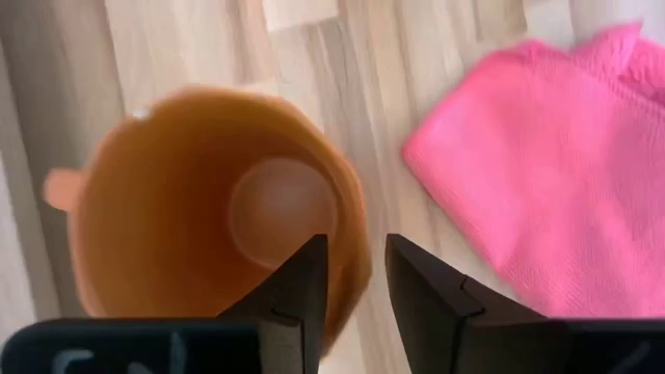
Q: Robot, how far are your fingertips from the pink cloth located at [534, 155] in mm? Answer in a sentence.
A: The pink cloth lies roughly 112 mm from the fingertips.
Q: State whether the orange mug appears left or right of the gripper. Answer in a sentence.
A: Compared with the jaws, the orange mug is off to the left.
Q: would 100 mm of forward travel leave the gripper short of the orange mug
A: Nope
